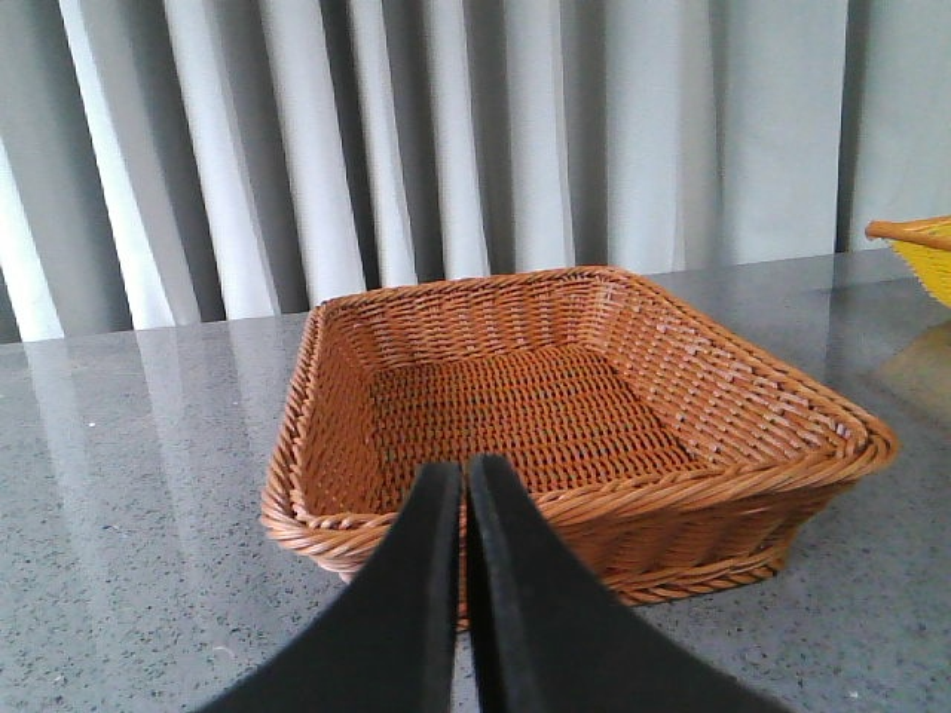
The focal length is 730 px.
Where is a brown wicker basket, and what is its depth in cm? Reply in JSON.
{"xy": [742, 483], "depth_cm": 25.2}
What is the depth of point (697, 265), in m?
0.82
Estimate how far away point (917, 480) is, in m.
0.37
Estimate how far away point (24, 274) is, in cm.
72.5
